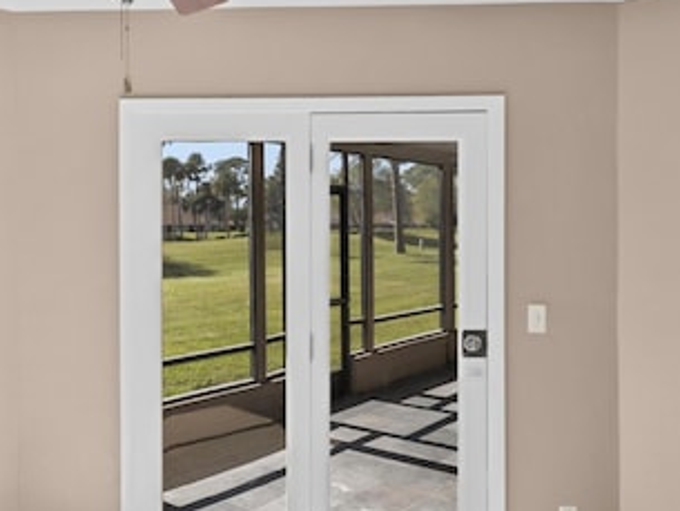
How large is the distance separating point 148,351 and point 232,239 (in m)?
0.58

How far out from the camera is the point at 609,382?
3.15 metres

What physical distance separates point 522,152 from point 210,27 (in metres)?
1.34

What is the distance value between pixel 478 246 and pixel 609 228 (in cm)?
50

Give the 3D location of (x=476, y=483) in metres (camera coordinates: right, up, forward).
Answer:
(0.52, -0.90, 3.14)

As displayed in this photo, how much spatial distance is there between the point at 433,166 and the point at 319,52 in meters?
0.65

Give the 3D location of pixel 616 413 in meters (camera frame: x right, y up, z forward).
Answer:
(1.04, -0.61, 3.17)

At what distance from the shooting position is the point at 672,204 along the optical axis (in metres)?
3.01

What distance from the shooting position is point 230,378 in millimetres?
3040

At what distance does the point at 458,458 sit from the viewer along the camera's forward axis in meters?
3.15

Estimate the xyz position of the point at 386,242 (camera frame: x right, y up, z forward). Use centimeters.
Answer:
(17, 6, 307)

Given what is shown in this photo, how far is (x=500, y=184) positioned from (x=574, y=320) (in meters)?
0.61

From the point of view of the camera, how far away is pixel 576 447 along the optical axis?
10.4 ft

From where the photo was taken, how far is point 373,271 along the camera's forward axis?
10.1ft

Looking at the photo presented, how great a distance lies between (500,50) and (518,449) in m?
1.58

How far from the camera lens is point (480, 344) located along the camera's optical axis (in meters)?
3.11

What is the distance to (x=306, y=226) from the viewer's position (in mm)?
3005

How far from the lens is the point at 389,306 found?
3099mm
